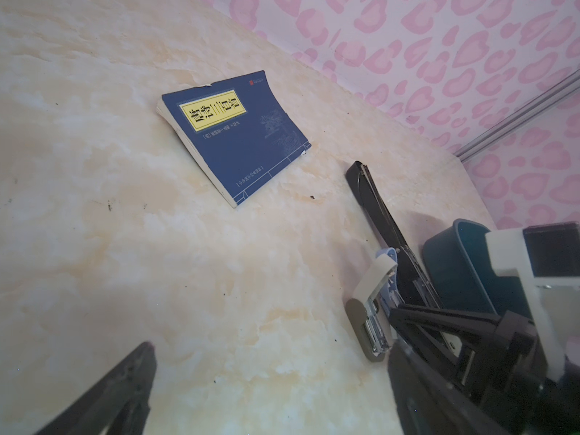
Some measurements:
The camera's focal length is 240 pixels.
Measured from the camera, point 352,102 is 58.2 centimeters away.
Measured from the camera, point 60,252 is 16.1 centimeters away.
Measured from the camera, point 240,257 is 23.9 centimeters away.
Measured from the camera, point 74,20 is 25.4 centimeters away.
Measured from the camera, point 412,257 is 36.1 centimeters away.
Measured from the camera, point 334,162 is 41.8 centimeters away.
